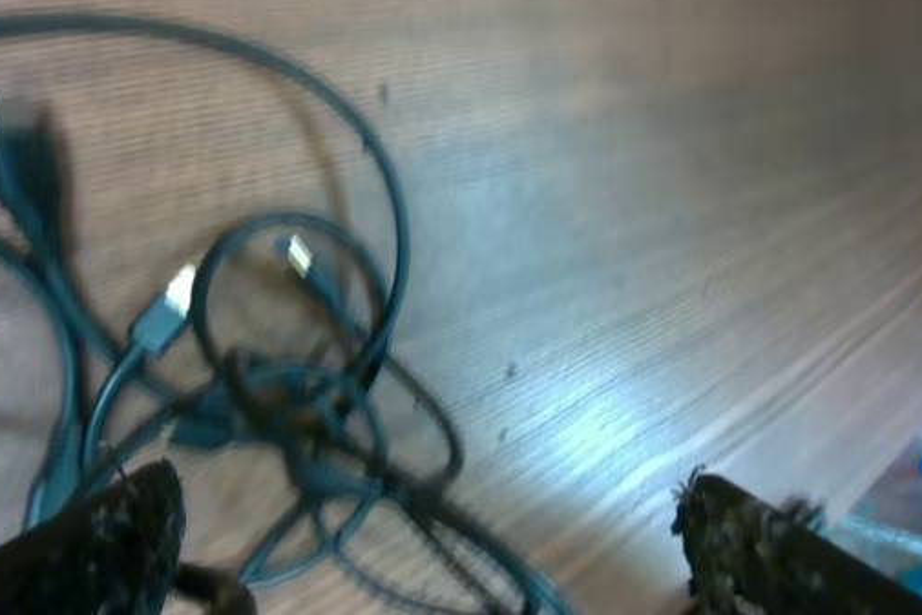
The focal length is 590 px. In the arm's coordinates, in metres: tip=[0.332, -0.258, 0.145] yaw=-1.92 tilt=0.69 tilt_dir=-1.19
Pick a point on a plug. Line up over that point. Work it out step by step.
Plug: pixel (13, 141)
Spot straight below the gripper: (225, 366)
Offset right in the image ≈ -0.068 m
Offset up in the image ≈ 0.078 m
Image right, in the arm's axes = (cos(yaw), sin(yaw)) = (cos(-1.92), sin(-1.92)) = (-0.342, -0.940)
Image up, in the arm's axes = (-sin(yaw), cos(yaw)) = (0.940, -0.342)
Move = offset right × image right + offset up × image up = -0.068 × (-0.342, -0.940) + 0.078 × (0.940, -0.342) = (0.097, 0.037) m
New position = tip + move = (0.332, -0.258) + (0.097, 0.037) = (0.429, -0.221) m
Length of the move = √(0.097² + 0.037²) = 0.104 m
Lined up to begin with (within 0.02 m)? 0.104 ≥ 0.02, so no
